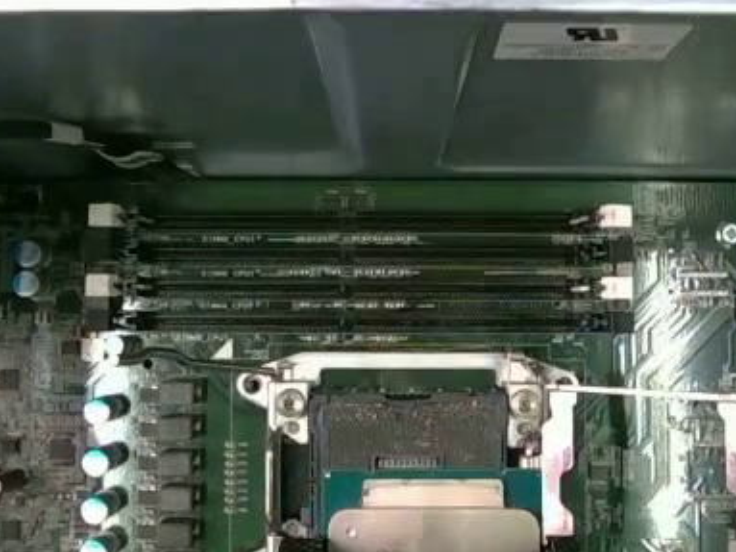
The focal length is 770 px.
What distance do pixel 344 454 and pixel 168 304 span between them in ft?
0.230

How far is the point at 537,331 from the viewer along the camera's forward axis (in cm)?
23.0

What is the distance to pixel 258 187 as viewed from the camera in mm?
236

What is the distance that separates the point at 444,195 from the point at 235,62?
0.348 feet

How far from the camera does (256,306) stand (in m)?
0.234

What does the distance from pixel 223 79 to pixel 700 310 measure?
161mm

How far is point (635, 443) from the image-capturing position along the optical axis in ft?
0.751

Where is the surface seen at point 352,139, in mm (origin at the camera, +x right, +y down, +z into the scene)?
(-4, -34, 193)

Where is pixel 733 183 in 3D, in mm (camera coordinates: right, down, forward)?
(114, -29, 233)

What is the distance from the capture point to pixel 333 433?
8.97 inches

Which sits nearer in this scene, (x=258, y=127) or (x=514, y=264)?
(x=258, y=127)

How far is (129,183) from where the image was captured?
9.32 inches

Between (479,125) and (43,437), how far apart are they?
0.526ft

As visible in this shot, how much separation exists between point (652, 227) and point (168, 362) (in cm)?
15.4

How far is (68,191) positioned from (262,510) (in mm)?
115

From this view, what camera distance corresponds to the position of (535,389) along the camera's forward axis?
0.741 ft

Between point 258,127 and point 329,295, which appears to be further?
point 329,295

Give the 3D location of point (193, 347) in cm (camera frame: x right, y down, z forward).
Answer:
(-5.3, 2.2, 23.4)

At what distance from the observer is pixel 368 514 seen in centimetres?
15.3

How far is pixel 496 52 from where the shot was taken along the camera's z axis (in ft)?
0.433
